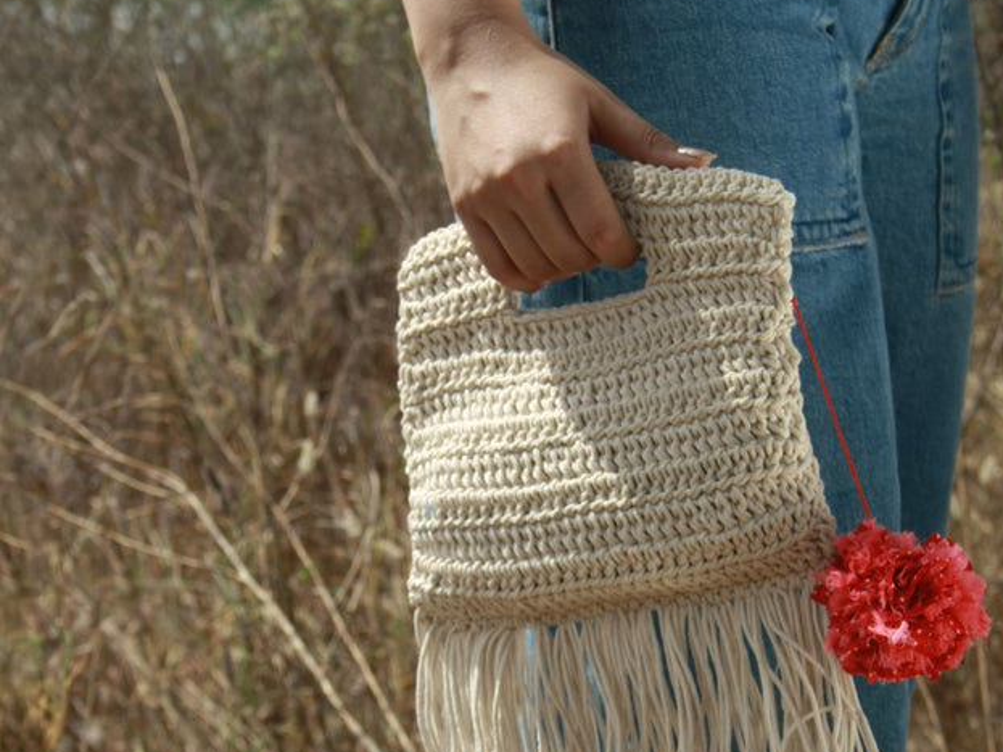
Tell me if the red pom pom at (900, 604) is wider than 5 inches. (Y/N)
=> N
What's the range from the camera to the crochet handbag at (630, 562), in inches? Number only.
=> 40.6
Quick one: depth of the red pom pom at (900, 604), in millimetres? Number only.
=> 976
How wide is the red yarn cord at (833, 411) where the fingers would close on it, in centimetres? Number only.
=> 0.3
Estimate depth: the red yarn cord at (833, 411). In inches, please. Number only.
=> 41.5
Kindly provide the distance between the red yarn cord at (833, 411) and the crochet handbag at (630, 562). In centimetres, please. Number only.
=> 12.5
